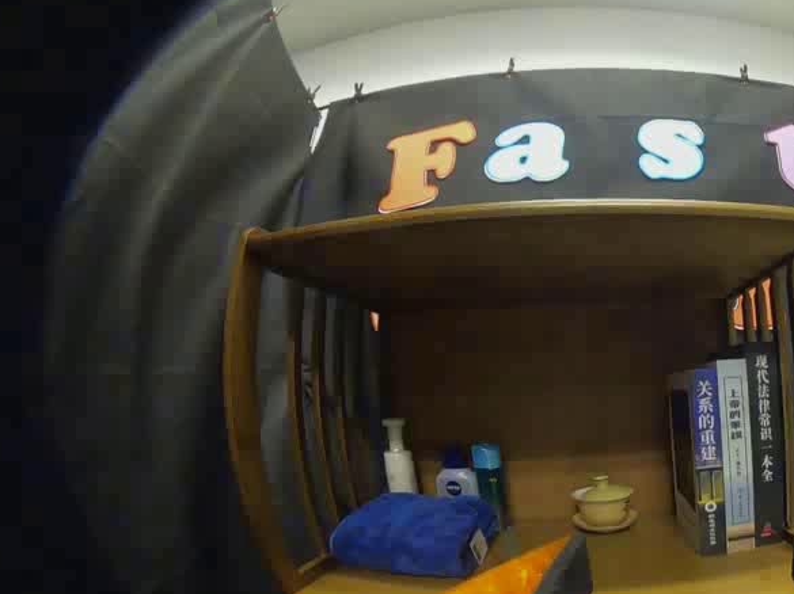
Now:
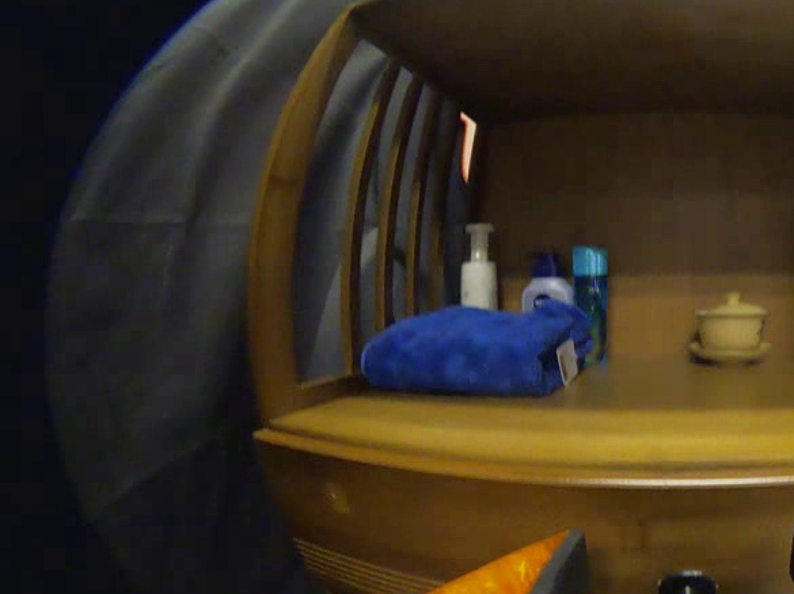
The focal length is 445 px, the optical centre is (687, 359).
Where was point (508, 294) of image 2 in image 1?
[425, 476]
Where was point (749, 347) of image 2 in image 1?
[618, 521]
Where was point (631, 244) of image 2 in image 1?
[518, 428]
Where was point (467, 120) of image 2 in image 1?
[369, 313]
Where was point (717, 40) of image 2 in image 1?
[572, 265]
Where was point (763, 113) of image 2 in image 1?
[625, 300]
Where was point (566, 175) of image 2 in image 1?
[460, 365]
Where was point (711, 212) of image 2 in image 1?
[582, 398]
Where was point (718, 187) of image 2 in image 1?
[587, 376]
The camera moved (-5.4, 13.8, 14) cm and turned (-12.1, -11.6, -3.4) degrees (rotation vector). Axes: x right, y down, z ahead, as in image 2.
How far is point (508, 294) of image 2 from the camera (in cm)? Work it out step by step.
Match in image 1: (425, 476)
Lens distortion: too large to triangulate
Depth ≈ 55.3 cm
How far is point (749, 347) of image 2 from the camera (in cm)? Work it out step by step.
Match in image 1: (618, 521)
Lens distortion: too large to triangulate
Depth ≈ 47.8 cm
